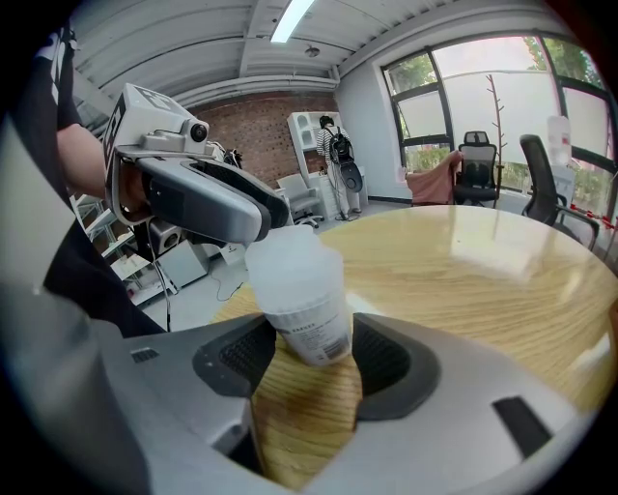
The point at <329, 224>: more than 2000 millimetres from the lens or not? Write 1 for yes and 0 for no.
1
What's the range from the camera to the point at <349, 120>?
The point at <349, 120> sits about 253.5 centimetres away.
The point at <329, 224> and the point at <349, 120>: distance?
Estimated: 239.3 centimetres.
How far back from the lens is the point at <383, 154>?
The point at <383, 154> sits about 236.5 centimetres away.
